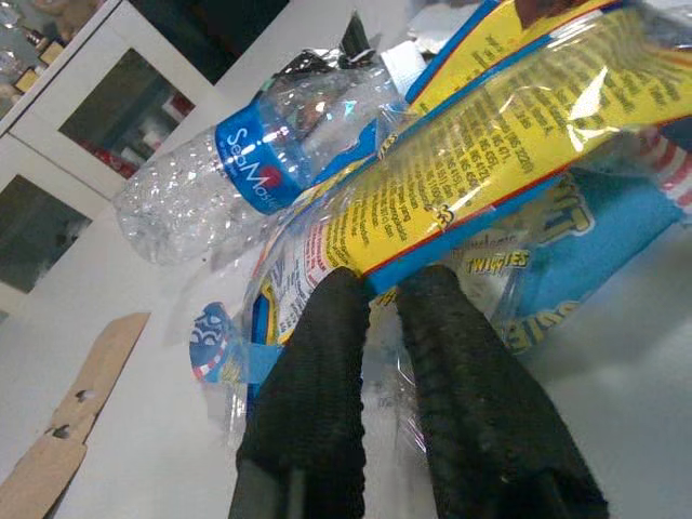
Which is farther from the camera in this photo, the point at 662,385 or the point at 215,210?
the point at 215,210

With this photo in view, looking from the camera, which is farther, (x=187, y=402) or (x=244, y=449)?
(x=187, y=402)

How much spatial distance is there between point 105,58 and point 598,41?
1.01 metres

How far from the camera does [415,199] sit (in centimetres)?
9.7

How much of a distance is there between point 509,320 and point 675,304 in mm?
34

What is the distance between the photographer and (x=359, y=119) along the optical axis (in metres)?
0.18

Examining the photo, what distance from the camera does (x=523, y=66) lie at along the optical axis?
0.10 m

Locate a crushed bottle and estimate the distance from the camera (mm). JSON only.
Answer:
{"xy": [243, 174], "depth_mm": 183}

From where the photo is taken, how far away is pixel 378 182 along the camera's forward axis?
4.40 inches

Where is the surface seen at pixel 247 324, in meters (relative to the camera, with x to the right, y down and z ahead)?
(-0.036, 0.021, 0.151)

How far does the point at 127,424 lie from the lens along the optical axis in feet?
0.68

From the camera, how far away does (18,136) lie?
854 millimetres

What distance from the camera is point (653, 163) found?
91 mm

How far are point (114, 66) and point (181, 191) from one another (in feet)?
2.86

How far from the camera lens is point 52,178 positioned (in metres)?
0.91

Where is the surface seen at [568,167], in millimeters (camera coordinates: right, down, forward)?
(42, -19, 84)

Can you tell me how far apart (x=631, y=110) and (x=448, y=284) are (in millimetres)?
46

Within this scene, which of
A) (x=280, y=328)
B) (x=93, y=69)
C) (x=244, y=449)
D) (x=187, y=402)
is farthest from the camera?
(x=93, y=69)
